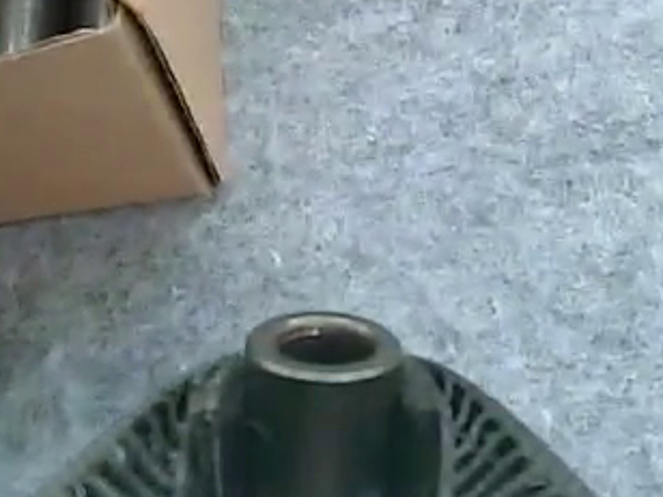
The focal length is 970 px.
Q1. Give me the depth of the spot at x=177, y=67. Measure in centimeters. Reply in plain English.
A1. The distance between the lens and the spot at x=177, y=67 is 17.4 cm.

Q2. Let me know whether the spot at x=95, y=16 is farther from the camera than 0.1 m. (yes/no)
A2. yes

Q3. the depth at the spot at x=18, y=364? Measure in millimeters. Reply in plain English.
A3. The spot at x=18, y=364 sits 204 mm from the camera.

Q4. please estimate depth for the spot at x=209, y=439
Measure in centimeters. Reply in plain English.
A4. From where the picture was taken, the spot at x=209, y=439 is about 11.2 cm away.

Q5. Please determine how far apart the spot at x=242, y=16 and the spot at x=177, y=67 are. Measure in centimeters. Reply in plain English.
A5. A straight line from the spot at x=242, y=16 to the spot at x=177, y=67 would be 6.5 cm long.

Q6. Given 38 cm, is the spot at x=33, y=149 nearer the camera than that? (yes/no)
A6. yes

